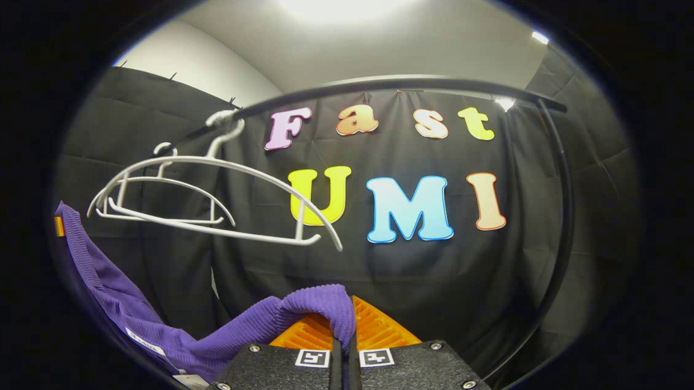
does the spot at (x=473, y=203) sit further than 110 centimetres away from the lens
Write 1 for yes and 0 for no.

0

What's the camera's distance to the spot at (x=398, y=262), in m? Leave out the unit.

0.691

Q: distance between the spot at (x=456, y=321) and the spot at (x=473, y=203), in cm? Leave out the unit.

58.3

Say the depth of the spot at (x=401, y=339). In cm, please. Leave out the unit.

7.5

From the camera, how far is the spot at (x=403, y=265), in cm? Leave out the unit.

68.3

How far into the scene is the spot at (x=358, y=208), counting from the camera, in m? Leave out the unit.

0.814

